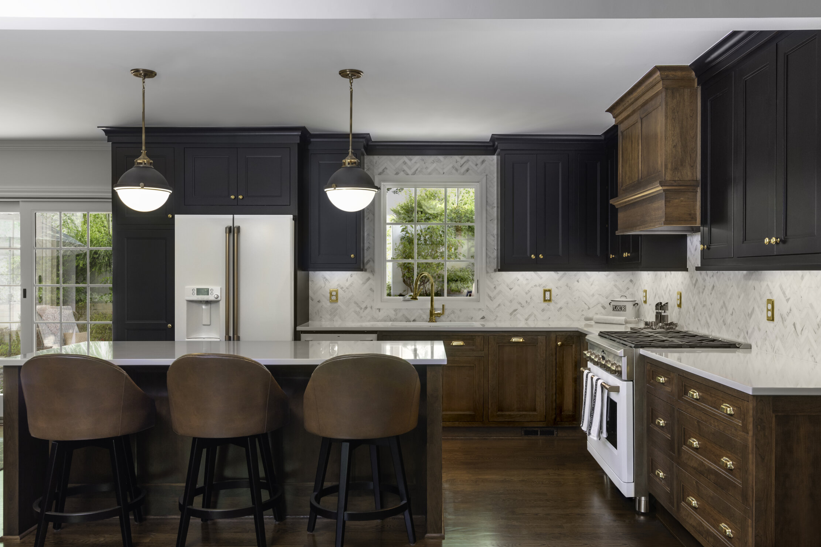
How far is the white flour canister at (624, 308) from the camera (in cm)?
504.3
